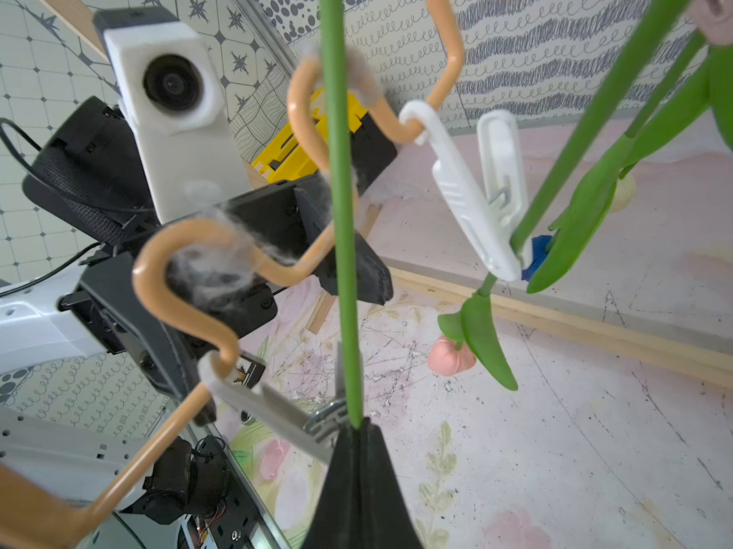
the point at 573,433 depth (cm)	32
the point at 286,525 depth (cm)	42
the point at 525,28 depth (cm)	46
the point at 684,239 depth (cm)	35
